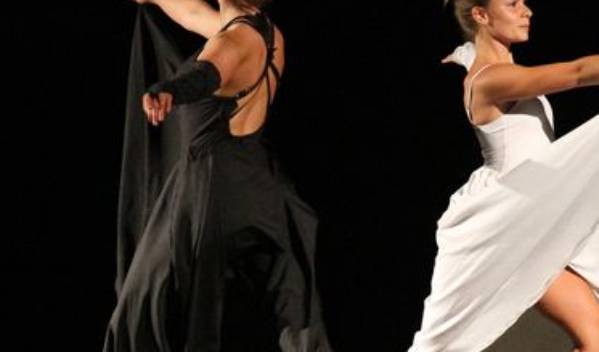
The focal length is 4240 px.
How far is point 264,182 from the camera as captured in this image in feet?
43.6

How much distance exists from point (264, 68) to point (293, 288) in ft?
2.27

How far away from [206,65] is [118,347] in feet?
3.95

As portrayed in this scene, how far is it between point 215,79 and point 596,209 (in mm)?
1304

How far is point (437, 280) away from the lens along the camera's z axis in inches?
522

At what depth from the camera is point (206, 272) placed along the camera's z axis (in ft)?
43.3

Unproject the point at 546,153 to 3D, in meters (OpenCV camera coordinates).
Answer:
(0.76, -0.07, 13.07)

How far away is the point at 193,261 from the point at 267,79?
61 cm

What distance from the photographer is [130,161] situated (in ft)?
46.1

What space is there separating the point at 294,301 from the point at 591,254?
36.8 inches

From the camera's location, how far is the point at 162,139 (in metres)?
14.0

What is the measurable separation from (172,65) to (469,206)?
4.52ft

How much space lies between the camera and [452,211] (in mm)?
13266

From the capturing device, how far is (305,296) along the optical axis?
43.2ft

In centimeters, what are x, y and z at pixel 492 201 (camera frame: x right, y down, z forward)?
(59, 8, 1306)

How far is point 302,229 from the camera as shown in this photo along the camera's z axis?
13.3 m

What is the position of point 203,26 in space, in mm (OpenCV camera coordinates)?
(-318, -492, 13993)

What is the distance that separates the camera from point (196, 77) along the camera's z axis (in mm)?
12482
